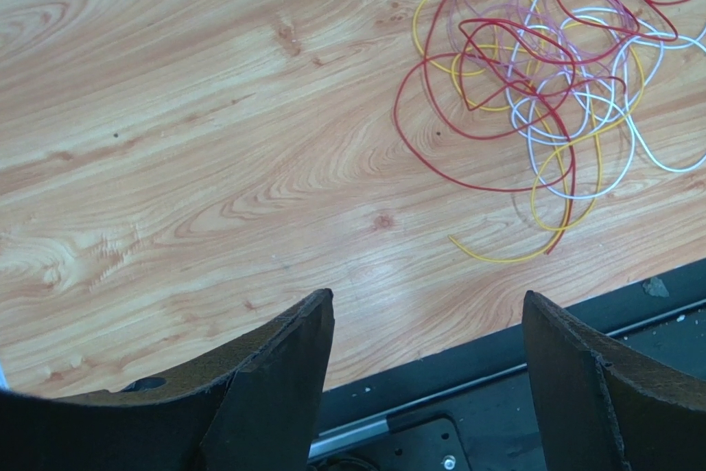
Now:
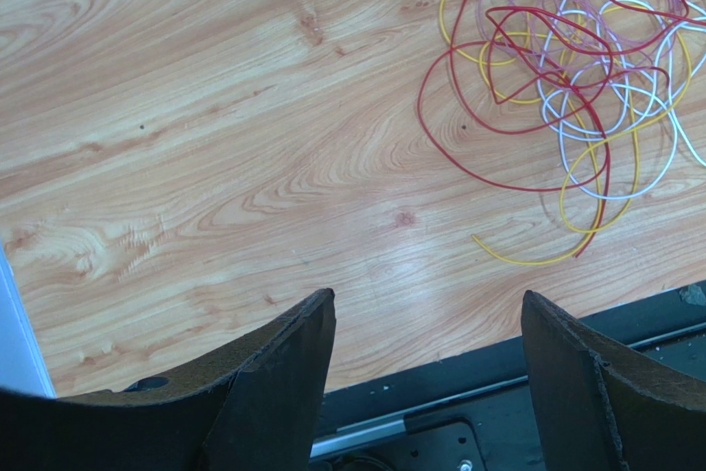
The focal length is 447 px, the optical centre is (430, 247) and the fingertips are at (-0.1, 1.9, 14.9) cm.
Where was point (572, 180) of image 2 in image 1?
[541, 181]
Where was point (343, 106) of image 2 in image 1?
[321, 113]
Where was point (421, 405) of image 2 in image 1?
[403, 405]
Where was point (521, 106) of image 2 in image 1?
[491, 113]
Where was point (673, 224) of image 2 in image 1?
[634, 221]
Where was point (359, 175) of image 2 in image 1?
[338, 180]
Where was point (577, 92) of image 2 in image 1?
[543, 100]
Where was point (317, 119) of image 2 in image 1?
[296, 127]
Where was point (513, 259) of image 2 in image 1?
[489, 258]
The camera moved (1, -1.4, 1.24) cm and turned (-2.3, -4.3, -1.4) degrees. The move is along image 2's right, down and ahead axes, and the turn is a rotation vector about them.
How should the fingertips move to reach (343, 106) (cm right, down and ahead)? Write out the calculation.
Same point in image 1: (321, 113)
Lens distortion: small
Without the rotation = (321, 113) rotated by (2.3, 4.3, 1.4) degrees = (358, 93)
Parallax in x = 358 − 343 = 15 px
Pixels from centre = 358 − 430 = -72 px
Depth = (focal length × move right − pixels from centre × move ahead) ÷ parallax = (447 × 1 − (-72) × 1.24) ÷ 15 = (447 − (-89.28)) ÷ 15 = 536.28 ÷ 15 = 35.8 cm
Right of the camera = (x − centre x) × depth ÷ focal length = (343 − 430) × 35.8 ÷ 447 = -7.0 cm
Down from the camera = (y − centre y) × depth ÷ focal length = (106 − 247) × 35.8 ÷ 447 = -11.3 cm
From the fingertips = (right, down, depth) − fingertips = (-7.0, -11.3, 35.8) − (-0.1, 1.9, 14.9) = (-6.9, -13.2, 20.9) cm
Would the fingertips close on that exact spot? no
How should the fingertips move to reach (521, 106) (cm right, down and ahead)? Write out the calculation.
Same point in image 1: (491, 113)
Lens distortion: small
Without the rotation = (491, 113) rotated by (2.3, 4.3, 1.4) degrees = (530, 93)
Parallax in y = 93 − 106 = -13 px
Pixels from centre = 93 − 247 = -154 px
Depth = (focal length × move down − pixels from centre × move ahead) ÷ parallax = (447 × (-1.4) − (-154) × 1.24) ÷ (-13) = (-625.8 − (-190.96)) ÷ (-13) = -434.84 ÷ (-13) = 33.4 cm
Right of the camera = (x − centre x) × depth ÷ focal length = (521 − 430) × 33.4 ÷ 447 = 6.8 cm
Down from the camera = (y − centre y) × depth ÷ focal length = (106 − 247) × 33.4 ÷ 447 = -10.5 cm
From the fingertips = (right, down, depth) − fingertips = (6.8, -10.5, 33.4) − (-0.1, 1.9, 14.9) = (6.9, -12.4, 18.5) cm
Would the fingertips close on that exact spot? no
